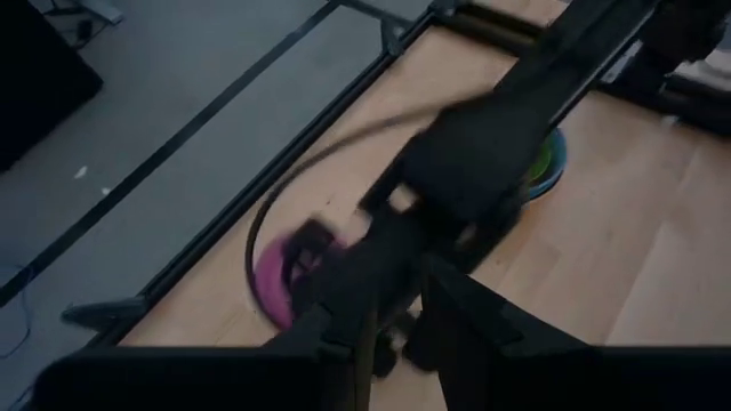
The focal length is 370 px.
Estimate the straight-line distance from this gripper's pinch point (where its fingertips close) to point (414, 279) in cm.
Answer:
11.2

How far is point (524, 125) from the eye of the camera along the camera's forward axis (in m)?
0.22

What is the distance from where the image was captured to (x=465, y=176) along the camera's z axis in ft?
0.71

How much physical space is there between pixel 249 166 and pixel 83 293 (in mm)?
696

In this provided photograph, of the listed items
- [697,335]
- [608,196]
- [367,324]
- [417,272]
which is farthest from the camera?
[608,196]

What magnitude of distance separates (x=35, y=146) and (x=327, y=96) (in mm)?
1241

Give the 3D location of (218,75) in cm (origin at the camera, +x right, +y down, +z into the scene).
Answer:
(-68.7, -61.2, 168.7)

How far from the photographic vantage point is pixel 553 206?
51.5cm

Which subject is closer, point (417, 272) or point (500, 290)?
point (417, 272)

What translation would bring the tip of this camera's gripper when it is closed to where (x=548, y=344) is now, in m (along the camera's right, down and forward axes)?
(0.019, 0.003, -0.051)

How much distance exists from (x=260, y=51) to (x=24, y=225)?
3.874ft

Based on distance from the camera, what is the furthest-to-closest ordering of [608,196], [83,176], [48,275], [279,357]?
[83,176] → [48,275] → [608,196] → [279,357]

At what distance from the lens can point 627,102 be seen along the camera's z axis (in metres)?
0.59

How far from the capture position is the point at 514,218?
0.22 metres

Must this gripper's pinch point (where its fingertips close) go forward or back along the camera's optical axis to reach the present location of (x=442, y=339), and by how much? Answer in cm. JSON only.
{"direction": "back", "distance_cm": 2.2}

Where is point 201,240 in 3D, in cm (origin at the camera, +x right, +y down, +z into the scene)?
(-22.9, 4.3, 50.6)

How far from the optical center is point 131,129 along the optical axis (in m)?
1.55

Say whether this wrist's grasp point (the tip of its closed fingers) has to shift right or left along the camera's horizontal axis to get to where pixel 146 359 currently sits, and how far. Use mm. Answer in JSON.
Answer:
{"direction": "left", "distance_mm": 31}

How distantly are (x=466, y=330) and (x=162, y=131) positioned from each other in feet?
5.72

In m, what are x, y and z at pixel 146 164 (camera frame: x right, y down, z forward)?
(-0.879, -0.176, 1.455)

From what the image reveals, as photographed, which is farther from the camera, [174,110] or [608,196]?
[174,110]

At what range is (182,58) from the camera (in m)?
1.76

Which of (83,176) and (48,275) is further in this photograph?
(83,176)

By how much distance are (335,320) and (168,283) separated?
0.50m

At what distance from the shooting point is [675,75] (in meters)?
0.58

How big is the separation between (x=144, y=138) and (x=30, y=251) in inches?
22.35

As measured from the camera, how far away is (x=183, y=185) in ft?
4.60
